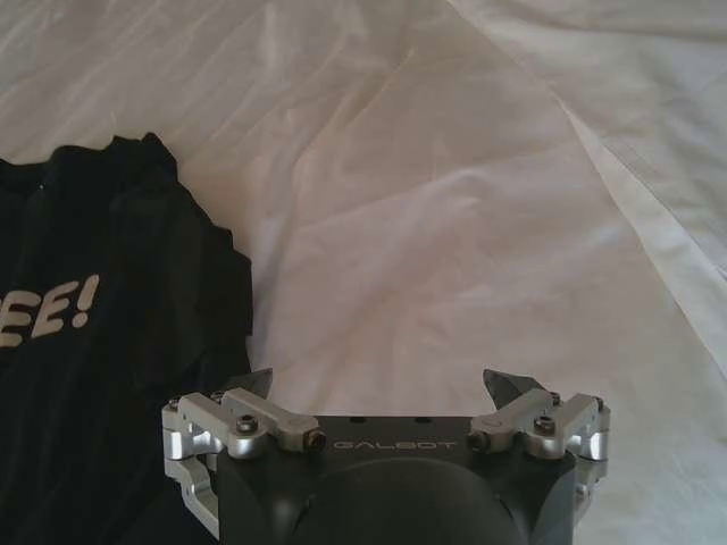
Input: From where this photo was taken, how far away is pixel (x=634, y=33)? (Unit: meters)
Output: It's roughly 0.355 m from the lens.
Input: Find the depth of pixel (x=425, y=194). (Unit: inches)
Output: Around 14.9 in.
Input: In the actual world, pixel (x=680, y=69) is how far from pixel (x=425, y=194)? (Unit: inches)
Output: I'd say 8.1 in.
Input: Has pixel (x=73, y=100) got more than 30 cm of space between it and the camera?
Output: Yes.
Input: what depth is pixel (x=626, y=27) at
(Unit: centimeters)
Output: I'd say 36.2 cm.
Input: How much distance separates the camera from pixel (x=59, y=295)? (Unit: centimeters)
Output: 38.0 cm or so.
